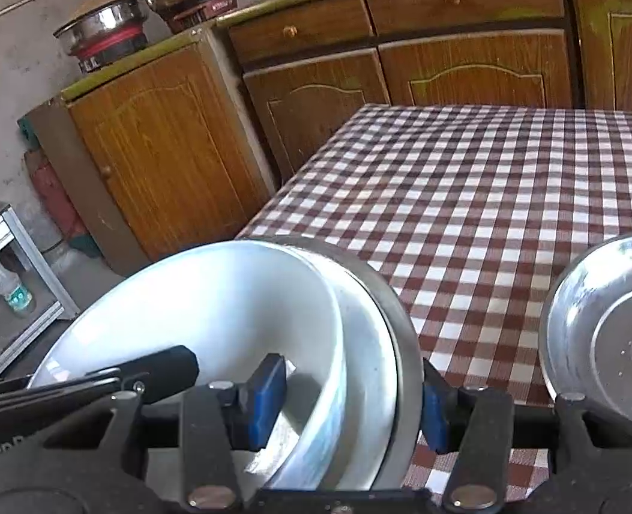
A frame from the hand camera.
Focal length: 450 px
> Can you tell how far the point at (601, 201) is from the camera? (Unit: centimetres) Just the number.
37.6
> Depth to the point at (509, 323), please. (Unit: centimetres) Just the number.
31.2
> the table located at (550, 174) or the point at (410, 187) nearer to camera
table located at (550, 174)
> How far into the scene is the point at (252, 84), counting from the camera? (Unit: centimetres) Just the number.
102.6
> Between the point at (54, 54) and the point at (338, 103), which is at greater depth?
point at (54, 54)
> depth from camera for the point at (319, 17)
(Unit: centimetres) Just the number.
82.9
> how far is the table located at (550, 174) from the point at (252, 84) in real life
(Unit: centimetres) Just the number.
79.2
